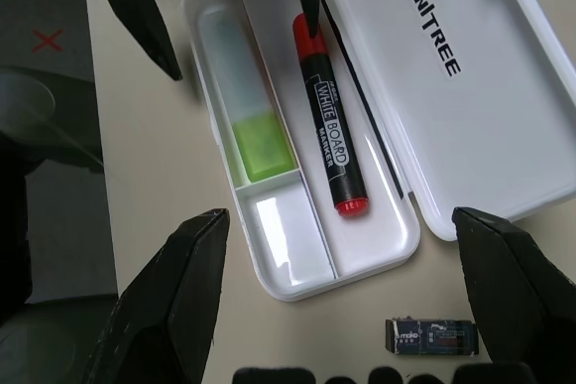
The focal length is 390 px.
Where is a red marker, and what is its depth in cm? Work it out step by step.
Position in the image: (347, 185)
Edge pixels: (314, 119), (343, 111)
Size in pixels = √((343 − 314)² + (119 − 111)²) = 30 px
Actual size ≈ 1.6 cm
Distance from the camera = focal length × actual size ÷ size in pixels = 390 × 1.6 ÷ 30 = 20.8 cm
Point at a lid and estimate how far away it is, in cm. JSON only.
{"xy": [497, 130], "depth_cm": 16.4}
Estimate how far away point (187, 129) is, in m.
0.23
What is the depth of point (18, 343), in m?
0.31
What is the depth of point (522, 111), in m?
0.15
